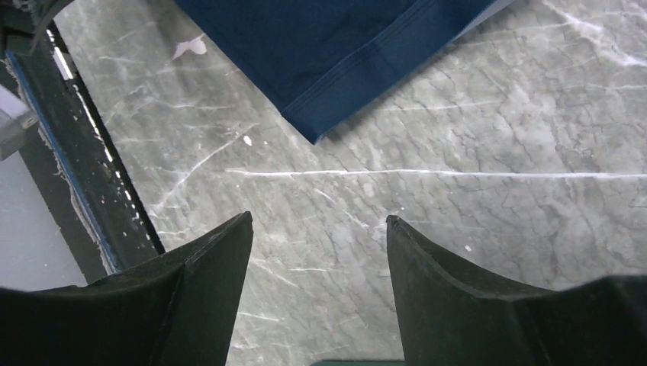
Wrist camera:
> If the jaws kept going straight ahead, would they pass within 43 millimeters of the navy cloth at column 324, row 52? (yes/no)
Yes
> Is the navy cloth at column 324, row 52 beyond where the jaws end up after a 250 millimeters advance along their pointing direction? (yes/no)
No
